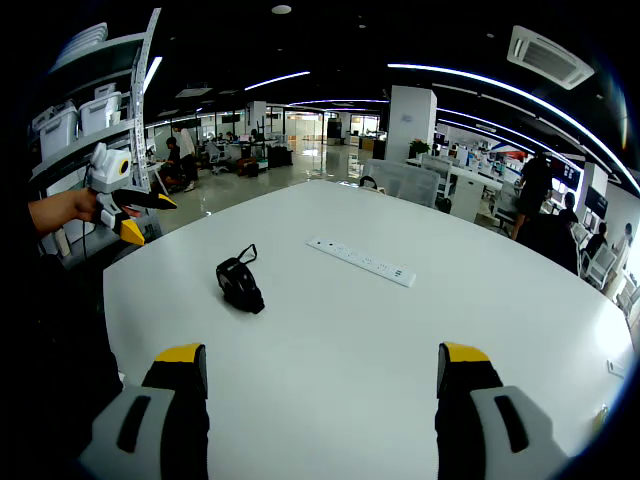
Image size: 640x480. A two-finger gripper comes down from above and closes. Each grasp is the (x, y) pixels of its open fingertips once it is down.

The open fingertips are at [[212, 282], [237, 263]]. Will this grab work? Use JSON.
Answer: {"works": true}

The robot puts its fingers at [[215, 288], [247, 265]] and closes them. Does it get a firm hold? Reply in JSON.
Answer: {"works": true}

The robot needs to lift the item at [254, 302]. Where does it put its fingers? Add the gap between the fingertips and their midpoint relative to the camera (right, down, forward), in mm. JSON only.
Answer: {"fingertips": [[213, 283], [259, 273]], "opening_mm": 90, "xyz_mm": [-163, 58, 366]}

